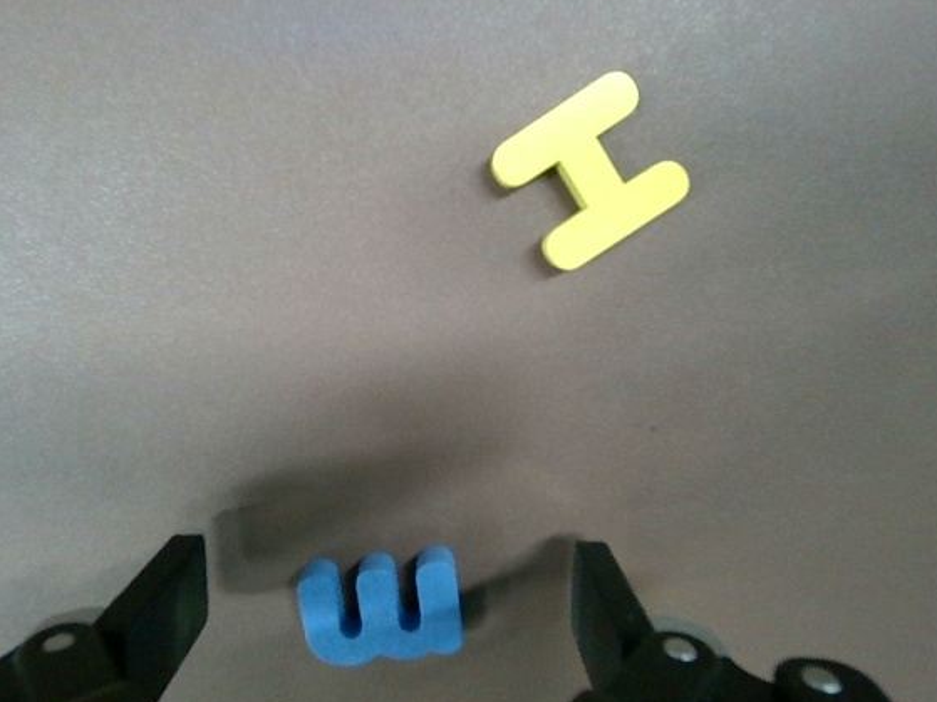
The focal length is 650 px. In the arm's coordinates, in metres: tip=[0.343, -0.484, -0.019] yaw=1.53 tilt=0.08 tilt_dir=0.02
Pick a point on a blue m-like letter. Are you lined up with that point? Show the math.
Blue m-like letter: at (381, 607)
Where the gripper would land: (390, 574)
Gap right in the image ≈ 0.000 m
Gap up in the image ≈ 0.002 m
Image right, in the arm's axes = (cos(yaw), sin(yaw)) = (cos(1.53), sin(1.53)) = (0.041, 0.999)
Image up, in the arm's axes = (-sin(yaw), cos(yaw)) = (-0.999, 0.041)
Move = gap right · image right + gap up · image up = 0.000 · (0.041, 0.999) + 0.002 · (-0.999, 0.041) = (-0.002, 0.000) m
Target = tip + move = (0.343, -0.484) + (-0.002, 0.000) = (0.341, -0.484) m
Distance to move = √((-0.002)² + 0.000²) = 0.002 m
Lined up (within 0.02 m)? 0.002 < 0.02, so yes
